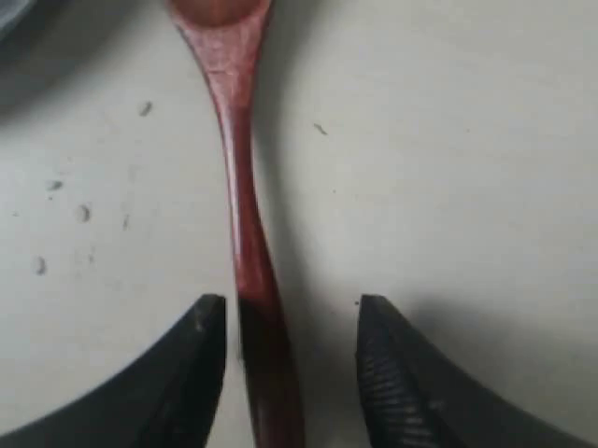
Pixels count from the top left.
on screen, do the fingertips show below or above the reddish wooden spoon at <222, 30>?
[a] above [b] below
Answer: b
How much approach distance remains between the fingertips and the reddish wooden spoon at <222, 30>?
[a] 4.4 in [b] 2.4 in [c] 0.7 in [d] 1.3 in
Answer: d
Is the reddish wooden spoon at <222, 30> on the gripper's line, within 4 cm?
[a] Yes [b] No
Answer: b
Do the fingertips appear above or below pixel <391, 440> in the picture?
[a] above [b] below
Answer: a
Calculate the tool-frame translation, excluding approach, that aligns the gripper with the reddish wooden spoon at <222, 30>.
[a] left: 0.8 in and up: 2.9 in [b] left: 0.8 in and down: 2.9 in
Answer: a
